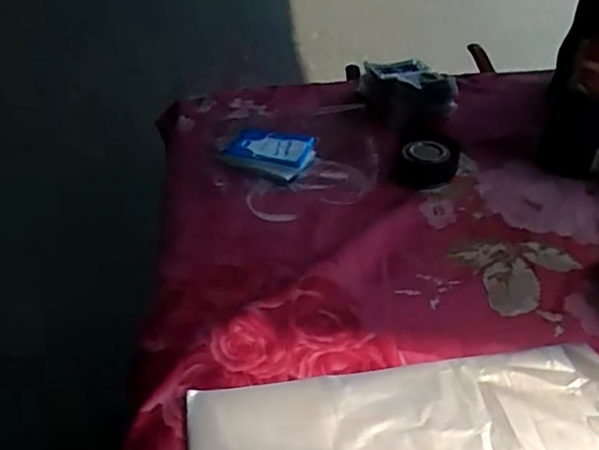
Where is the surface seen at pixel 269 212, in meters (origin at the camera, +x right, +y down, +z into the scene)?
(-0.030, -0.012, 0.605)

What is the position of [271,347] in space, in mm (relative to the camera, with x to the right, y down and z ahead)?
(-22, 96, 474)

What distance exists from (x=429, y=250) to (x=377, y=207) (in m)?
0.07

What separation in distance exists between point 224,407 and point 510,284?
0.863ft

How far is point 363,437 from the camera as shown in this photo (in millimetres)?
411

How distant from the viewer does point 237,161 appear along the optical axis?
2.178ft

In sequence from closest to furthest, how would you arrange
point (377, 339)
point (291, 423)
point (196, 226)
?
1. point (291, 423)
2. point (377, 339)
3. point (196, 226)

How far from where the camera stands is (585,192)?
0.61 m

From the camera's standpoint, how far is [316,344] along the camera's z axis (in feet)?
1.56

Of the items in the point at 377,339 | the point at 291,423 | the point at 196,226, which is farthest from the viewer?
the point at 196,226

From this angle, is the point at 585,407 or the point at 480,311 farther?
the point at 480,311

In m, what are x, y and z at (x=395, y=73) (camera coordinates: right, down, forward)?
(0.115, -0.182, 0.729)

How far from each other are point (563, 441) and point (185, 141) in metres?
0.51

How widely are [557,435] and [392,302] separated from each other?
158mm

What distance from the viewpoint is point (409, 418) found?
0.42 metres

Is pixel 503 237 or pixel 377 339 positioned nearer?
pixel 377 339

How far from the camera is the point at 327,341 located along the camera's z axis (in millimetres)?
479

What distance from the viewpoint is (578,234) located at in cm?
56.3

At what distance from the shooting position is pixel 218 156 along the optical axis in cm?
66.9

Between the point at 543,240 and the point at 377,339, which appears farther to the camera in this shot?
the point at 543,240

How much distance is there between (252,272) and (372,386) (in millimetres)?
155

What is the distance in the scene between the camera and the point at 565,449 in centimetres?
40.4

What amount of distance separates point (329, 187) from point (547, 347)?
26.4 centimetres
